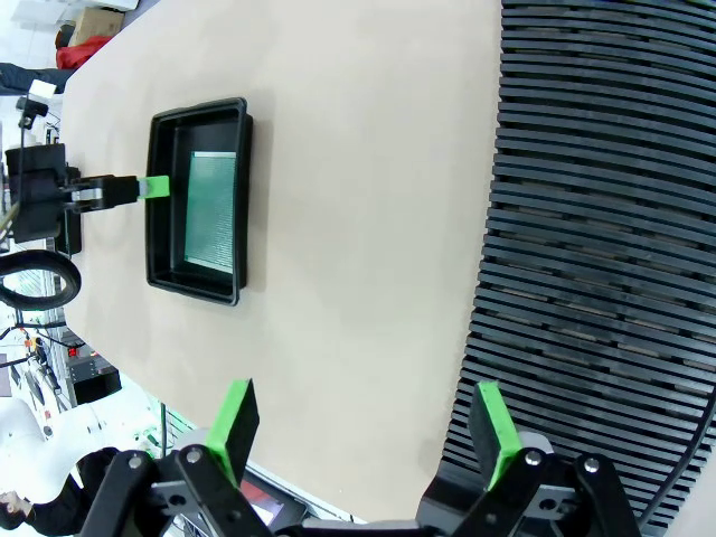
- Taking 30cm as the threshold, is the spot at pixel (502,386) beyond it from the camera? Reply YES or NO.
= NO
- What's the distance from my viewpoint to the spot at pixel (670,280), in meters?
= 0.168
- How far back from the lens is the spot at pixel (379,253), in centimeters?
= 29.5
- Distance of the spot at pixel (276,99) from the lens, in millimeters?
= 329
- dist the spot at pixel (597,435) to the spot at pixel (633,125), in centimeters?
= 18.0
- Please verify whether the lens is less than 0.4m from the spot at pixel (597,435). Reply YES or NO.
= YES
